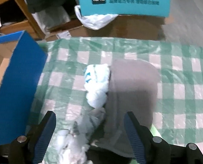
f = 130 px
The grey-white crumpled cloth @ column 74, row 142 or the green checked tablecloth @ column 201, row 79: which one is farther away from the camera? The green checked tablecloth is further.
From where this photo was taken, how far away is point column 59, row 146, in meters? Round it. Estimated at 0.23 m.
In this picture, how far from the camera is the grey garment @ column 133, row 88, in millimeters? Roughly 254 mm.
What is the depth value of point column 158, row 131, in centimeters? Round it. It's roughly 24 cm from the lens.
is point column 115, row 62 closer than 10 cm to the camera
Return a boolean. false
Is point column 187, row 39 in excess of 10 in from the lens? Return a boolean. true
